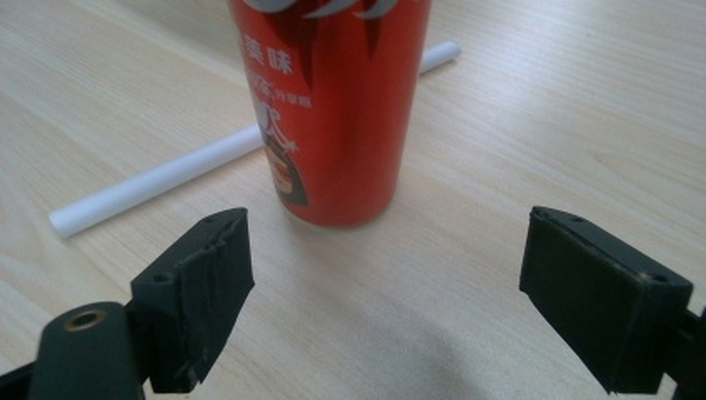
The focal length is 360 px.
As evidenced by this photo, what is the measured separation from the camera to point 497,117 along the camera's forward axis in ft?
0.67

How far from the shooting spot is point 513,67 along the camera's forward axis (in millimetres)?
229

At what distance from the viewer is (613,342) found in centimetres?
6.7

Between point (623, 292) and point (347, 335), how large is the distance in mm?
93

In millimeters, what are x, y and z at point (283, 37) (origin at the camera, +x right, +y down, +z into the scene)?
(-16, -39, 86)

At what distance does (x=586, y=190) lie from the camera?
176 millimetres

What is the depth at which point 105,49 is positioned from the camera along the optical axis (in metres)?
0.23

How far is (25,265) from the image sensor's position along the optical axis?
147mm

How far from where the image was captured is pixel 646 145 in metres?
0.19

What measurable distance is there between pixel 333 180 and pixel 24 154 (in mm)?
165

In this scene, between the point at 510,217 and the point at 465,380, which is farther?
the point at 510,217

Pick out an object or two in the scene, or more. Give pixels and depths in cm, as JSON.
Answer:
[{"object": "tube", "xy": [167, 179], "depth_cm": 16.9}, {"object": "can", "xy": [333, 107], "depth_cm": 10.3}]

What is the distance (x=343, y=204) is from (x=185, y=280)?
84mm

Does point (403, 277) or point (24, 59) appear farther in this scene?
point (24, 59)

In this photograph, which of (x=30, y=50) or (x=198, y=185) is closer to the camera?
(x=198, y=185)

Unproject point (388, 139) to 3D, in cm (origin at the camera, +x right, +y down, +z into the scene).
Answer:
(1.2, -2.1, 12.4)

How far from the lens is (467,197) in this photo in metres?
0.17

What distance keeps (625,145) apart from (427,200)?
118mm
